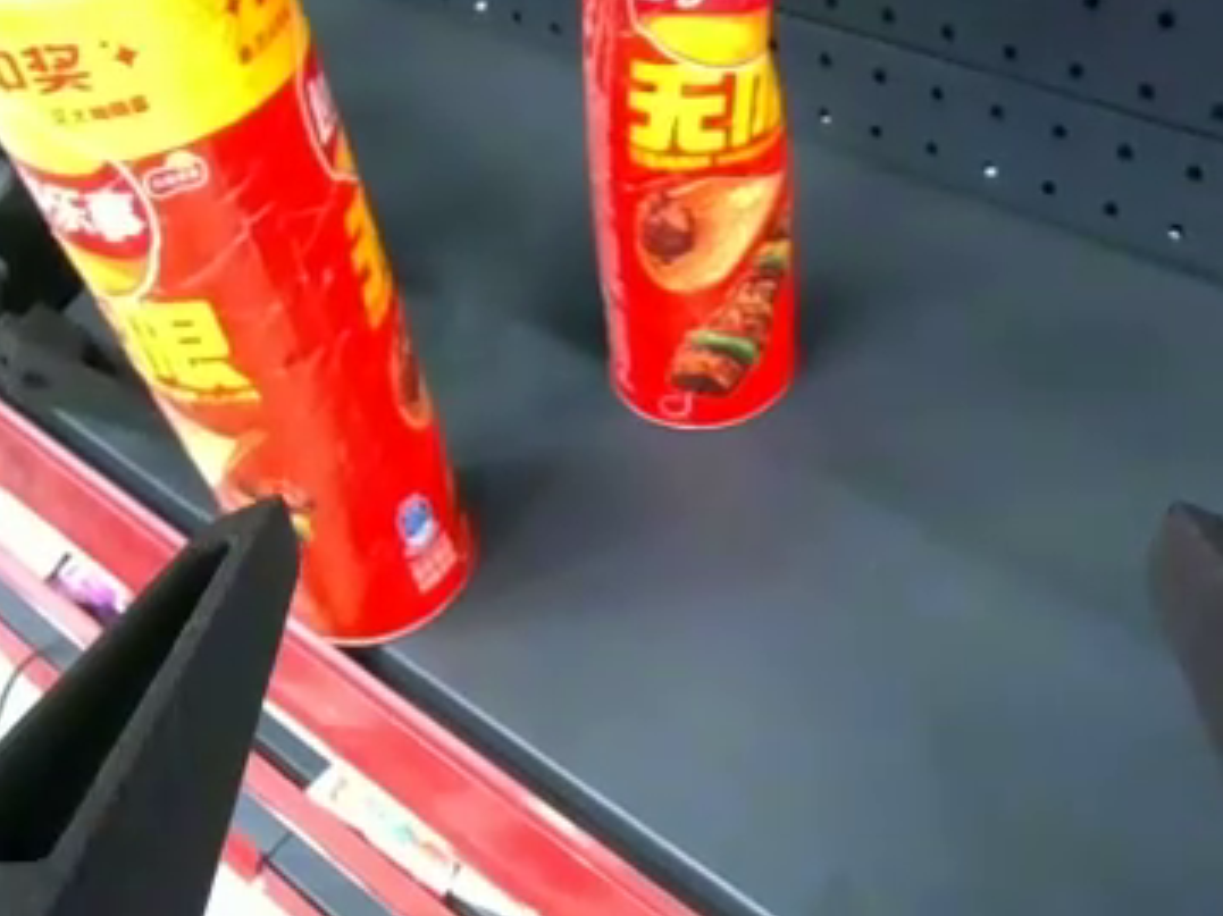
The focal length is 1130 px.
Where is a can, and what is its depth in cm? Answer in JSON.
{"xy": [141, 76], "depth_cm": 18.4}
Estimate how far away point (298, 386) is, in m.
0.24
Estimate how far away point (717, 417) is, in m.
0.37
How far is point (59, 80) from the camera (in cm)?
18.1
